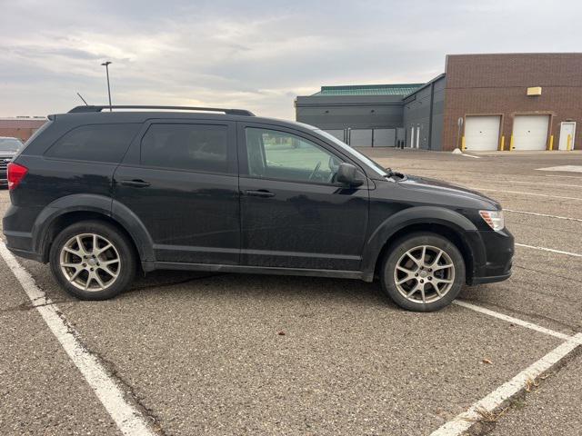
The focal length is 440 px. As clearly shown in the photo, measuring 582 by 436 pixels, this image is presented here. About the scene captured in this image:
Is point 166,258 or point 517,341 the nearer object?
point 517,341

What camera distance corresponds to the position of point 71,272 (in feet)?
13.7

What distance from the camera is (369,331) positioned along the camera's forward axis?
362cm

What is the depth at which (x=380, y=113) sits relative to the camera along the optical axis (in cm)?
6153

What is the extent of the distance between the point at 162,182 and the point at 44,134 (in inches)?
52.9

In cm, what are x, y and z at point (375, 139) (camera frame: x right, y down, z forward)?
(1199, -1122, 6209)

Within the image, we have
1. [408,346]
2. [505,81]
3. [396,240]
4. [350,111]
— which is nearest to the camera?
[408,346]

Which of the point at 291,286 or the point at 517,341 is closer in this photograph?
the point at 517,341

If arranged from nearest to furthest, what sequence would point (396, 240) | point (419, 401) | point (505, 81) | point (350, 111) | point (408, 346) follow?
point (419, 401) < point (408, 346) < point (396, 240) < point (505, 81) < point (350, 111)

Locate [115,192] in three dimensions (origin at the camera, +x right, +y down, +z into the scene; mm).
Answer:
(-1630, -241, 4055)

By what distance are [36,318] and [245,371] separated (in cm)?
205

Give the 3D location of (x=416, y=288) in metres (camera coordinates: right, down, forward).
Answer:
(1.16, 0.65, 4.00)

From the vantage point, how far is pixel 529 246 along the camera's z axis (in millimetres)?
6406

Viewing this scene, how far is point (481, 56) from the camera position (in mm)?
38062

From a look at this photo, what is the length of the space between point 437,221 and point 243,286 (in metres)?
2.07

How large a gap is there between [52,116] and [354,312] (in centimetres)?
351

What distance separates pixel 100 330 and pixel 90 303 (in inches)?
25.8

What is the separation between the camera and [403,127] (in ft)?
198

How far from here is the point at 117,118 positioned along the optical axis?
426cm

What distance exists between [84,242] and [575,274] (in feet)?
17.8

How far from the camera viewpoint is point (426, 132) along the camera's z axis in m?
46.1

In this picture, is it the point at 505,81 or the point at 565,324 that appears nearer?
the point at 565,324

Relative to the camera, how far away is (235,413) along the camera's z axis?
2537 mm
